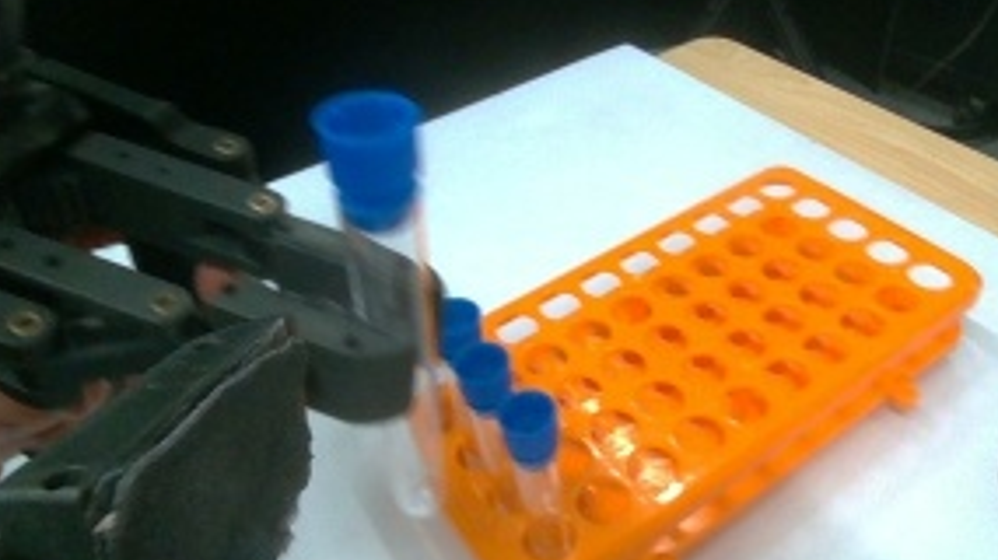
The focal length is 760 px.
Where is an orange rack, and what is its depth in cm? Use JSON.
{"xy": [719, 344], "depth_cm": 30.9}
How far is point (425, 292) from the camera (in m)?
0.15
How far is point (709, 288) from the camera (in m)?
0.33
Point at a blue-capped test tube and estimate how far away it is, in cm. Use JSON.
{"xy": [362, 124], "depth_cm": 12.5}
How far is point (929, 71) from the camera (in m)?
1.50
